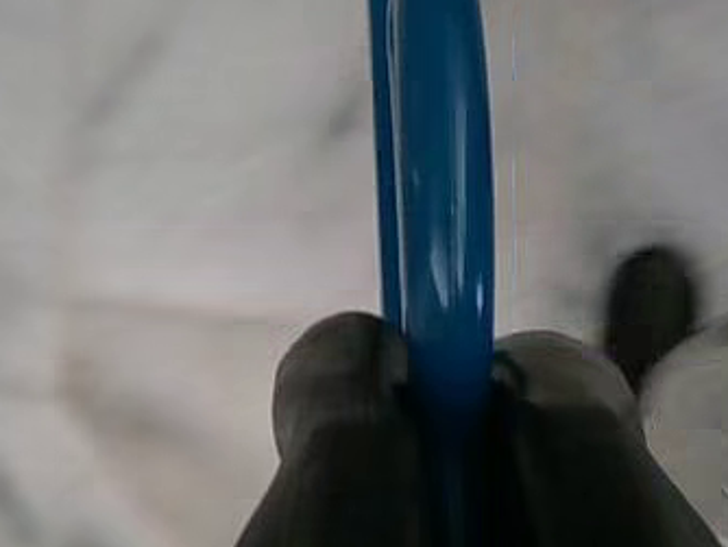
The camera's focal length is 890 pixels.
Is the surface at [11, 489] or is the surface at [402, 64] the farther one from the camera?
the surface at [11, 489]
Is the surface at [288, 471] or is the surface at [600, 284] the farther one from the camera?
the surface at [600, 284]
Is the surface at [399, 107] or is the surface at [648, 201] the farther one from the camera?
the surface at [648, 201]
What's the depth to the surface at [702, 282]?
63 cm
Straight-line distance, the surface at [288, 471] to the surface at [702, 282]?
61 cm
